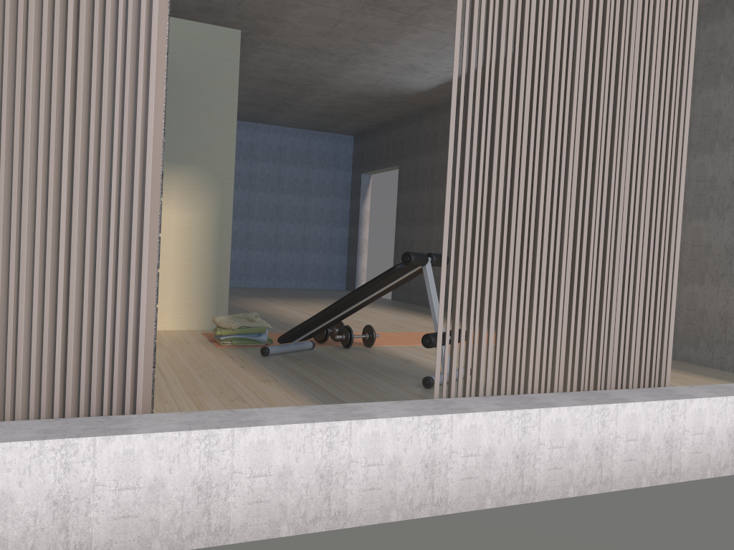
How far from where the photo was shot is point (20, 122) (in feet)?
5.27

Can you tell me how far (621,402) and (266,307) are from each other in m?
5.66

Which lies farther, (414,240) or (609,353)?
(414,240)

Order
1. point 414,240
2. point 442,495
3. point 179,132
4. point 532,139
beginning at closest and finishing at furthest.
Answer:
point 442,495 < point 532,139 < point 179,132 < point 414,240

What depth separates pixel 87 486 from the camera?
152cm

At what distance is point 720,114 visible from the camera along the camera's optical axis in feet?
15.7

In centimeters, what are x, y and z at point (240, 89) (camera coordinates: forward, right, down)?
(841, -167, -245)

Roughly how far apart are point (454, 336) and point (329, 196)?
9.30 m

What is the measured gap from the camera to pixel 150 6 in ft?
5.74

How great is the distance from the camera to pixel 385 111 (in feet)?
30.3

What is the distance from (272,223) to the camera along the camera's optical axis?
35.7 feet

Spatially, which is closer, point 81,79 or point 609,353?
point 81,79

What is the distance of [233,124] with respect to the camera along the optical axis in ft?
17.4

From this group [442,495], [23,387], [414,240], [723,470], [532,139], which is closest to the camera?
[23,387]

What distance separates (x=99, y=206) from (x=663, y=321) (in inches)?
84.5

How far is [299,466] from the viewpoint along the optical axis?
1741 mm

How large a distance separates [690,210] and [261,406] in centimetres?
382

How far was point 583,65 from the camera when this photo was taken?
2315 millimetres

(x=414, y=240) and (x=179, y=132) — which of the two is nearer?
(x=179, y=132)

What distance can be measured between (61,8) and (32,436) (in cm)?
108

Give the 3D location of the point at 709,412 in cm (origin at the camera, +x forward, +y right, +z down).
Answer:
(239, 129, 52)

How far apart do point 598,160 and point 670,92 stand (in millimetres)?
477

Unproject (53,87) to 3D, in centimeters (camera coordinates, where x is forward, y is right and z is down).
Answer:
(163, -80, -48)
